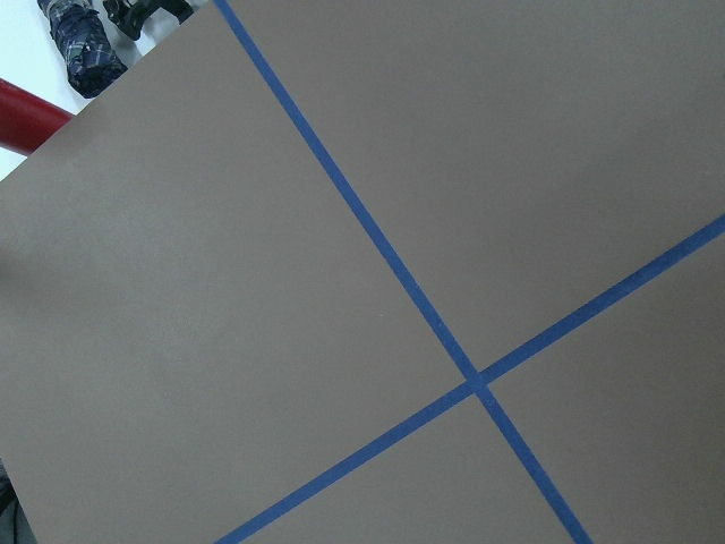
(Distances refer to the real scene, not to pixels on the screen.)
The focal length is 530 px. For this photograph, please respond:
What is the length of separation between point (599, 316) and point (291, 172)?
257mm

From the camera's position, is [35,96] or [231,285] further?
[35,96]

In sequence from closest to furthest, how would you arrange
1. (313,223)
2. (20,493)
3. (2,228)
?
(313,223) → (20,493) → (2,228)

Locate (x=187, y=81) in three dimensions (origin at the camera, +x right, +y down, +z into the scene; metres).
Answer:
(-0.155, -0.172, 0.466)

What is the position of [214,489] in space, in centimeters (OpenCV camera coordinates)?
(-11.9, 17.1, 42.2)

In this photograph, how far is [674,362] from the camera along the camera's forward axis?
13.65 inches

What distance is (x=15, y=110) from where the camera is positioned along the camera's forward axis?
50.2 cm

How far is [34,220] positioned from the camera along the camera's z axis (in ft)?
1.63

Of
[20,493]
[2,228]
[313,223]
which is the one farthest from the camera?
[2,228]

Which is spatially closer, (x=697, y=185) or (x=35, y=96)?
(x=697, y=185)

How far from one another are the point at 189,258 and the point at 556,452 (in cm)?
32.3

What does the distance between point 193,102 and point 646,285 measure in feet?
1.28

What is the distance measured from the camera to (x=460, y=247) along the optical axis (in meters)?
0.39

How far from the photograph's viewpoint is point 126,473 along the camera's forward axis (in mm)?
444

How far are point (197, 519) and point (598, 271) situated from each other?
36.1 centimetres

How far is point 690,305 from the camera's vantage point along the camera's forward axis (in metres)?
0.35

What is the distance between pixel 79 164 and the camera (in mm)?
488

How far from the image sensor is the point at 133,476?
44.2cm

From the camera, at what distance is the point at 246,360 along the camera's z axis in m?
0.43

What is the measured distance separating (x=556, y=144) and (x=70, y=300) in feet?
1.42

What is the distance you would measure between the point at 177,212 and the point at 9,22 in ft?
1.35

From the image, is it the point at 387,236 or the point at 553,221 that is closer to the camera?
the point at 553,221

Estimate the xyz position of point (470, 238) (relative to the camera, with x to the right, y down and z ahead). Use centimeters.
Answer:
(7.9, -2.7, 38.9)
